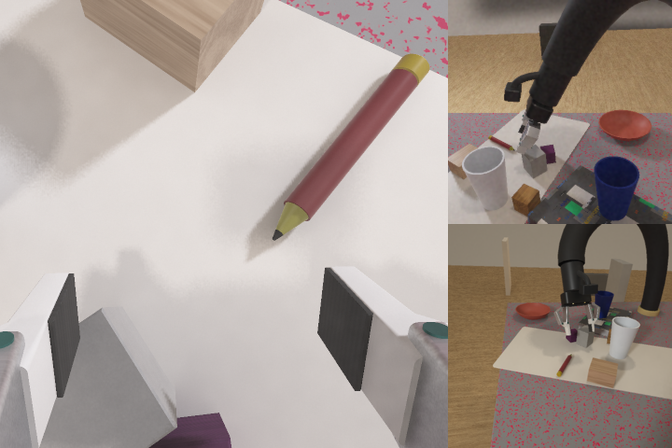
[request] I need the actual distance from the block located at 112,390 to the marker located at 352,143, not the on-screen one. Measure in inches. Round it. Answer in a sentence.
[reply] I get 5in.
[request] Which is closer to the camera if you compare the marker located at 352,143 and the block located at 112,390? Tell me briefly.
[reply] The block.
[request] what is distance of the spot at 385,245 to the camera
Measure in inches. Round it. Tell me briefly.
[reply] About 7in from the camera.
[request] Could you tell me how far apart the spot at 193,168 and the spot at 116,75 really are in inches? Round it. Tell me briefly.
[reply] Around 2in.
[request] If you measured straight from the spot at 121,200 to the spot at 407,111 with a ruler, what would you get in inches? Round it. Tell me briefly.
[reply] 5in
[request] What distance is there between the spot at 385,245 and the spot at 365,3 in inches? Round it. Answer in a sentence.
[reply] It comes to 4in.
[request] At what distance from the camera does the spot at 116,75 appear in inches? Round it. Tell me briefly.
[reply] Roughly 7in from the viewpoint.
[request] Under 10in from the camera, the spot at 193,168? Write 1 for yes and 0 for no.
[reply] 1
